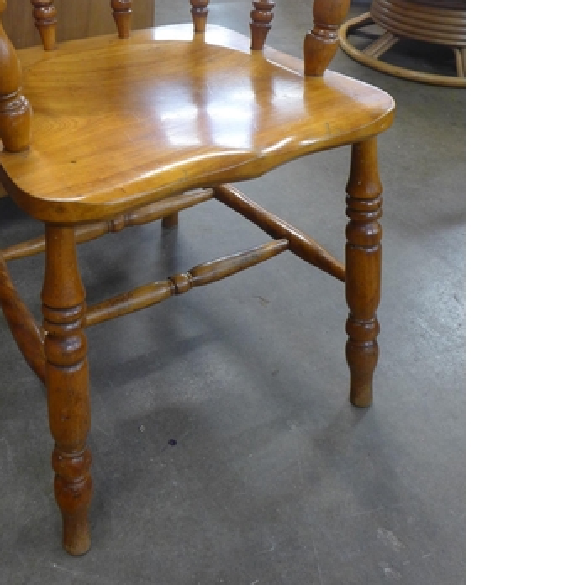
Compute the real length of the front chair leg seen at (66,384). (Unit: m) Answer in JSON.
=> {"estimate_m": 0.36}
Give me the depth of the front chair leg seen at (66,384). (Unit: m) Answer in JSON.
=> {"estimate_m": 1.22}
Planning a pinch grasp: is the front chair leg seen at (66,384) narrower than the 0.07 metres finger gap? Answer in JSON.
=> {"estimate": true}
